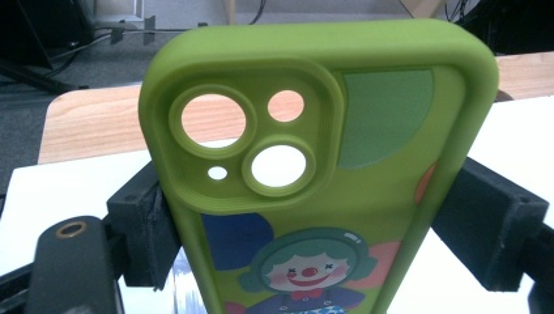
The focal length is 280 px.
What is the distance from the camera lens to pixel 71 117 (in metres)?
0.281

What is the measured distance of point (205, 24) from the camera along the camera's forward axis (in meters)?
1.479

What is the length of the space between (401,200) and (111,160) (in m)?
0.246

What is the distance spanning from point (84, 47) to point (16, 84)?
297 millimetres

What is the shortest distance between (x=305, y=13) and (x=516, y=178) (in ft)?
5.125

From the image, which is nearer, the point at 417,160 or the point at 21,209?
the point at 417,160

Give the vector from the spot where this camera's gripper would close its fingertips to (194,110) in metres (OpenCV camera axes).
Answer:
(-0.100, -0.057, 0.197)

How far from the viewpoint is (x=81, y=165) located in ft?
0.779

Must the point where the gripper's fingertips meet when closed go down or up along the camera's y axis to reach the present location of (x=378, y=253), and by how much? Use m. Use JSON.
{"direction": "down", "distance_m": 0.023}

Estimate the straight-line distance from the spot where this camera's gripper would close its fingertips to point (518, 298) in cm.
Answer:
24.6

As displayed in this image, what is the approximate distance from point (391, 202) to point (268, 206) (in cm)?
3.2

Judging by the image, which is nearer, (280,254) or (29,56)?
(280,254)

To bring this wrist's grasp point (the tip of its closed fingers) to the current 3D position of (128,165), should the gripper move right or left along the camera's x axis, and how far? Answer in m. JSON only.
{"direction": "left", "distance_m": 0.139}

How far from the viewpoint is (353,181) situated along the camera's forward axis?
6.6 cm

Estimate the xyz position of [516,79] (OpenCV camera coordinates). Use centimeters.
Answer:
(36.5, -11.7, 42.4)

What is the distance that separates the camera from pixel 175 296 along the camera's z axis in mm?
195

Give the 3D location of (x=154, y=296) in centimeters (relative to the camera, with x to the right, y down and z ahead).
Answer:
(-8.3, 9.5, 19.2)

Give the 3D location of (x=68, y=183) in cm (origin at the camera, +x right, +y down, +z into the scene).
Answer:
(-16.8, 2.2, 22.8)

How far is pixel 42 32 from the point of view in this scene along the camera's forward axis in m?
1.119

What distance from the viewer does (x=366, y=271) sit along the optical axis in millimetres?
90

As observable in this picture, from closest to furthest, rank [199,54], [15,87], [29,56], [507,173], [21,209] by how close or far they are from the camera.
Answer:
1. [199,54]
2. [21,209]
3. [507,173]
4. [29,56]
5. [15,87]

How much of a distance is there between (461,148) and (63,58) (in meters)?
1.553

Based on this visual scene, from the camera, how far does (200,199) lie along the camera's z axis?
0.064 meters

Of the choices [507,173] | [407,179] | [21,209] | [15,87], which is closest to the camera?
[407,179]

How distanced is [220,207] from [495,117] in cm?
40.5

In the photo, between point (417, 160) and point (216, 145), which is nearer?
point (417, 160)

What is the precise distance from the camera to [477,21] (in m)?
1.266
